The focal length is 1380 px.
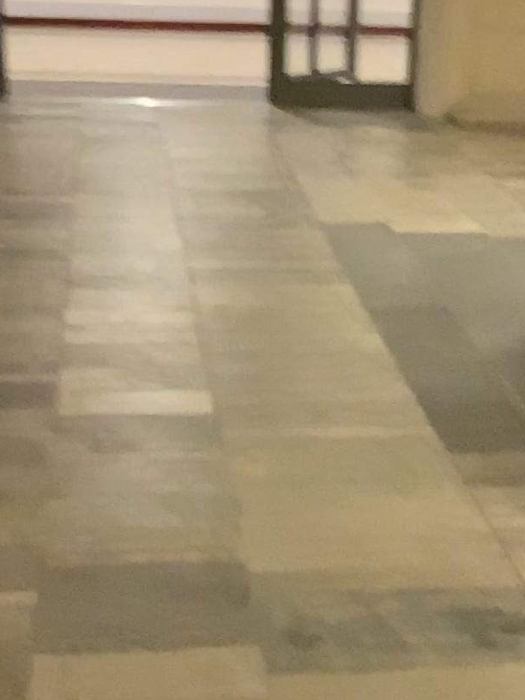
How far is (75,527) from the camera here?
126 inches

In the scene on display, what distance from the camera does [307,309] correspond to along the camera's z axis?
4843 mm

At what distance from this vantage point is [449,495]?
3.44 metres

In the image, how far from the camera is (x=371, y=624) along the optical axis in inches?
111

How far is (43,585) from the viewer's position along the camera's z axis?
2938mm

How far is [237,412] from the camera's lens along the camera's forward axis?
3.92 metres
